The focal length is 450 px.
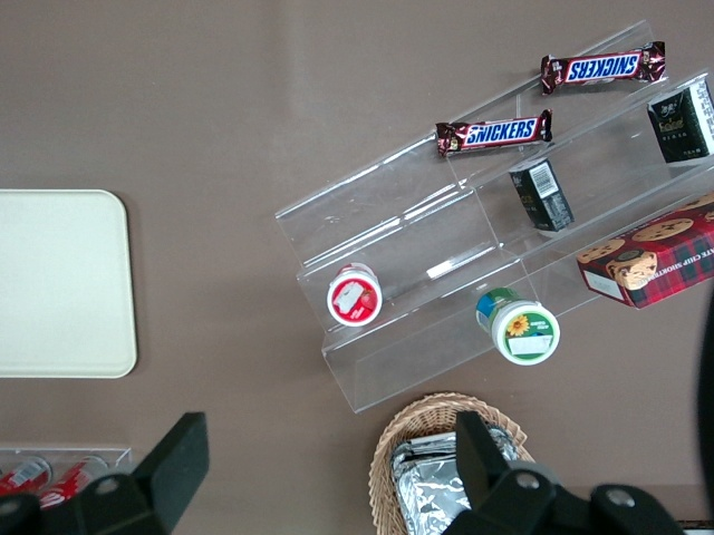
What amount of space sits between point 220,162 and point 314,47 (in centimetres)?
18.2

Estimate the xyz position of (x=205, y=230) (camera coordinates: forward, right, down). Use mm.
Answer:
(578, -206, -45)

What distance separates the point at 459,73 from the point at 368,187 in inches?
6.92

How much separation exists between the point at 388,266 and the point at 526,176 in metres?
0.208

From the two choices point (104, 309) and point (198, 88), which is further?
point (104, 309)

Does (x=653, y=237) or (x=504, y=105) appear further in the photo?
(x=504, y=105)

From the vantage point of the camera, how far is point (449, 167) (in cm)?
55.7

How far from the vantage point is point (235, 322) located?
0.598 metres

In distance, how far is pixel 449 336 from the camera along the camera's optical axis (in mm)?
558

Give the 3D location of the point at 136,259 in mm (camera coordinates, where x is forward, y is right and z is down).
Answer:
(587, -300, -7)

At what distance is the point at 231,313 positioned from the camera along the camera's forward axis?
1.955 feet

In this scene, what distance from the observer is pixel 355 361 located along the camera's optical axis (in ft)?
1.917

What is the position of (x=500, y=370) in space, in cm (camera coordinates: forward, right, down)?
(60.4, 18.6, 14.5)

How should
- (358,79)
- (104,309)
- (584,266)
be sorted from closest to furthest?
(584,266) < (358,79) < (104,309)

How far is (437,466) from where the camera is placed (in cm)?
54.1

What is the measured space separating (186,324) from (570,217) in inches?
19.34

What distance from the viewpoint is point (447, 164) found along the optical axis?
557mm

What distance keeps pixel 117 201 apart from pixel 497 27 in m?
0.518

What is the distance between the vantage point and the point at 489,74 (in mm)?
540

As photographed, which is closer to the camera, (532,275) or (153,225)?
(532,275)

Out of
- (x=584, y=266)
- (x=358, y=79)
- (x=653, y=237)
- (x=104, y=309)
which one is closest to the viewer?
(x=653, y=237)

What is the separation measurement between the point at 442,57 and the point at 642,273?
0.341m

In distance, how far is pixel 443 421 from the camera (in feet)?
2.007
